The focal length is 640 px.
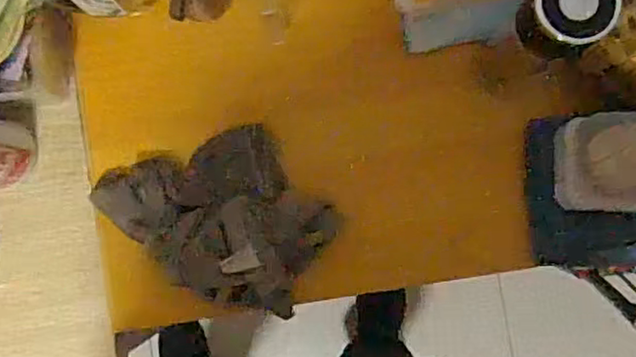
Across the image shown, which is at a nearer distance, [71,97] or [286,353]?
[71,97]

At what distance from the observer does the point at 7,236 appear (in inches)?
28.61

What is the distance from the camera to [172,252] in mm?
693

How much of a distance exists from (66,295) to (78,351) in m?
0.071

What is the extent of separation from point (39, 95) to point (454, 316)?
1103mm

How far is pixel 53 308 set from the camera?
751 mm

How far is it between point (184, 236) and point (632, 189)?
18.27 inches

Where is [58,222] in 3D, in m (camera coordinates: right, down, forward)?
(-0.306, 0.052, 0.749)

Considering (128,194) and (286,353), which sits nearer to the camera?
(128,194)

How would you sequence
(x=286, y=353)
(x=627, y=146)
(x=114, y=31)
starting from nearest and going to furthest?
(x=627, y=146)
(x=114, y=31)
(x=286, y=353)

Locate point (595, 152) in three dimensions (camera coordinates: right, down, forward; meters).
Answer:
(0.283, -0.026, 0.650)

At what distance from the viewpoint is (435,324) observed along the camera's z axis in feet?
5.038

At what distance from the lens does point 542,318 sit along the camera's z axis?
4.770 feet

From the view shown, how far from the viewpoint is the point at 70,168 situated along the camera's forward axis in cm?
74.8

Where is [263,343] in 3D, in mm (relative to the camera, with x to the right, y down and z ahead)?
(-125, 378, 1456)

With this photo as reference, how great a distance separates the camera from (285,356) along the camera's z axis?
57.11 inches

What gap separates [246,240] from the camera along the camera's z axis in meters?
0.682

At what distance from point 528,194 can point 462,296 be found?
838 mm

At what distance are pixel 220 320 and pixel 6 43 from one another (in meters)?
0.996

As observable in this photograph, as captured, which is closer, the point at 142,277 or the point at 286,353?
the point at 142,277

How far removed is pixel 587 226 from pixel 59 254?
0.599 metres

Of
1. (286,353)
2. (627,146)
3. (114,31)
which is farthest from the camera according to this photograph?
(286,353)

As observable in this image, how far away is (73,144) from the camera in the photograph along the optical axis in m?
0.745
